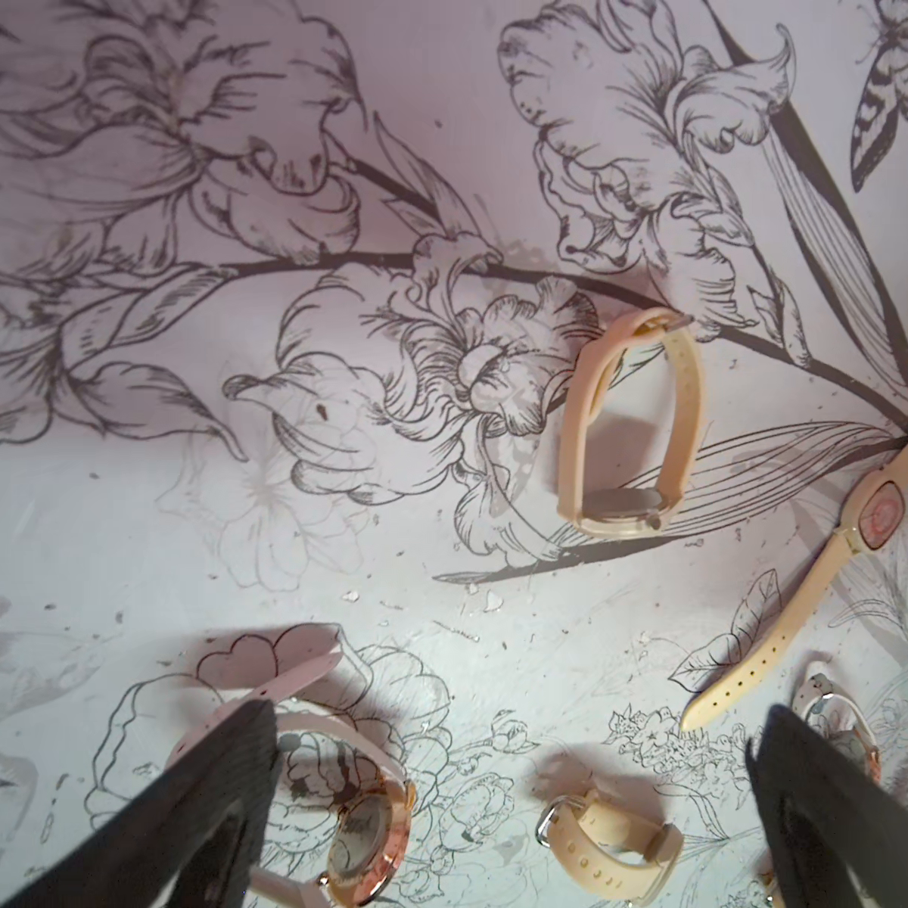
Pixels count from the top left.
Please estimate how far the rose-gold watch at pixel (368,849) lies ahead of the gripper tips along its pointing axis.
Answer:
23 mm
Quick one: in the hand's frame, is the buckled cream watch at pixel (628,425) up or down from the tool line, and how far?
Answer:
Up 11 mm
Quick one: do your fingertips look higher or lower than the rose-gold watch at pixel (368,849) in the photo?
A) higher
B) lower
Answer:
A
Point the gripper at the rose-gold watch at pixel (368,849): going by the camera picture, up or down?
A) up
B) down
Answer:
B
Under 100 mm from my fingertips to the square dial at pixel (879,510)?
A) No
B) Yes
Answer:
A
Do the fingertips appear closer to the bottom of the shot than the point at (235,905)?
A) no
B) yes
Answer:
A
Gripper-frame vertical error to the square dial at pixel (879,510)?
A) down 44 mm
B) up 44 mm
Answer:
A
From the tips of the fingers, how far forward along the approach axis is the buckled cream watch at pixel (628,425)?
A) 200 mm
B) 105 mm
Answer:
B
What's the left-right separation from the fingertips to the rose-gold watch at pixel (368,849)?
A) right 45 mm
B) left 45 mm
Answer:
B
